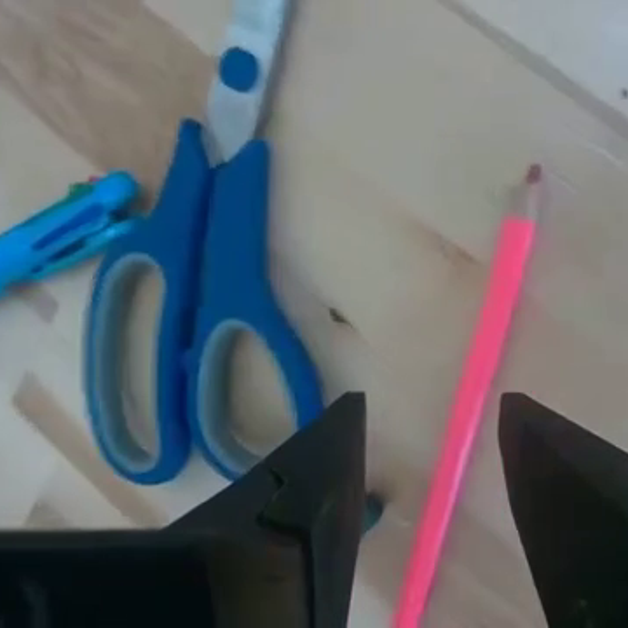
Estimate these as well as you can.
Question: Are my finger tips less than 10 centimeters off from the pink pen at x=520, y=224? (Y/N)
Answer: Y

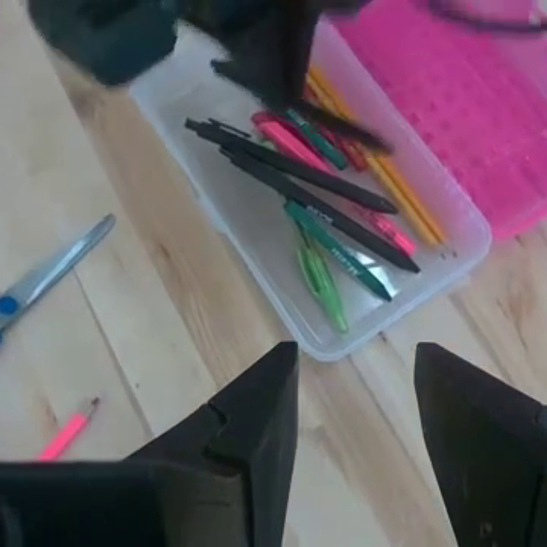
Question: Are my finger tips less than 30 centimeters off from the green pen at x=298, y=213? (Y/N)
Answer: Y

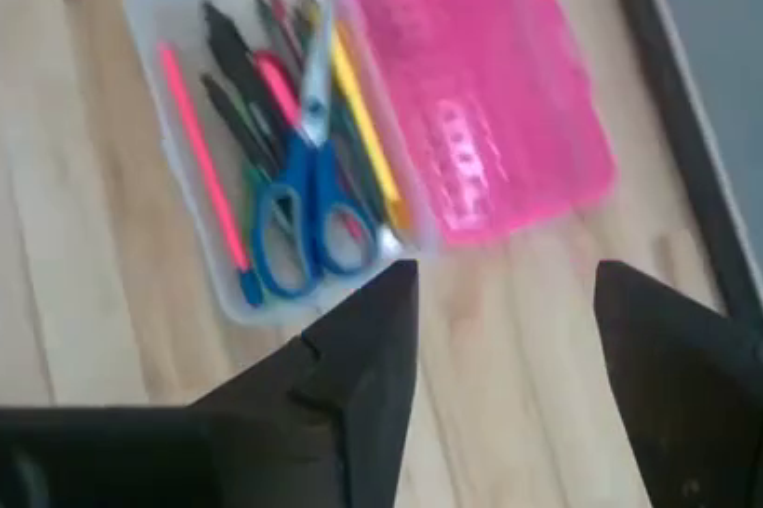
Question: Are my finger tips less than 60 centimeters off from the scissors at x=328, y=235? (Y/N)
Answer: Y

